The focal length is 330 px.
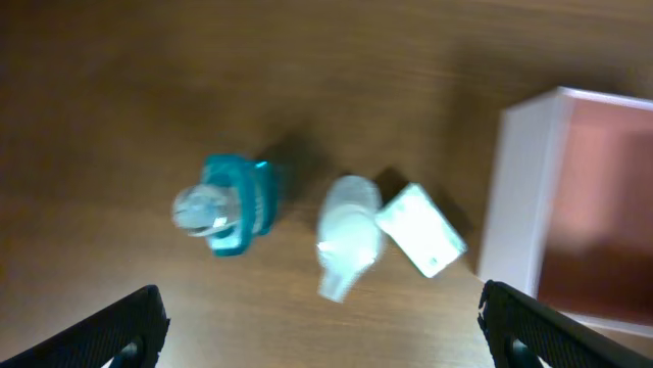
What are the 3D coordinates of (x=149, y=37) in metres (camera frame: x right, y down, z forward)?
(-0.206, -0.169, 0.376)

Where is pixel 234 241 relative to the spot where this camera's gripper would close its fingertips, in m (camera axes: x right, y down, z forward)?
(-0.067, 0.007, 0.142)

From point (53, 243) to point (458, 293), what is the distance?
1.521 ft

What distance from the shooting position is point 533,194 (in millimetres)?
292

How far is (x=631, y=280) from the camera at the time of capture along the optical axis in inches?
14.35

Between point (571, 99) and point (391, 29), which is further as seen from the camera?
point (391, 29)

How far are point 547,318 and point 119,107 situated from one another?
434 millimetres

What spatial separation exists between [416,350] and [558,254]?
0.191 meters

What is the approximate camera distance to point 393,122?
14.59 inches

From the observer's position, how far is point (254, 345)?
0.372 m

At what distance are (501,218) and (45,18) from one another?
55.3cm

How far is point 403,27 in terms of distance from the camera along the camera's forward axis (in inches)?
14.61

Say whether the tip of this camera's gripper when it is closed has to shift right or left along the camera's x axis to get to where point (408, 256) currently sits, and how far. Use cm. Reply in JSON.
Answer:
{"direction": "right", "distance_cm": 8.4}

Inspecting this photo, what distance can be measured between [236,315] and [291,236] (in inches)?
4.28

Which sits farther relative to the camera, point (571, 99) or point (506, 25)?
point (506, 25)

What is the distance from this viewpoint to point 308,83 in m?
0.372

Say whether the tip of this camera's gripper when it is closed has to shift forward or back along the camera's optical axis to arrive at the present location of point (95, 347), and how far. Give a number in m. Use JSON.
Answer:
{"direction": "back", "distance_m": 0.028}

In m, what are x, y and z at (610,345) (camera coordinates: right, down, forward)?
(0.052, 0.029, 0.060)

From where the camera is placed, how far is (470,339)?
1.208 feet

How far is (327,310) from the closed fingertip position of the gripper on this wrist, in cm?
29.5

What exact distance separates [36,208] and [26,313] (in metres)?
0.120

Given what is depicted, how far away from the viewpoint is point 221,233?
234 mm

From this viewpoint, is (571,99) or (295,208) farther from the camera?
(295,208)

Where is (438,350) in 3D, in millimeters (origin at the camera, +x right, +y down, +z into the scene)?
(122, 185, 369)

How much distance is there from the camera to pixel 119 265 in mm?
374
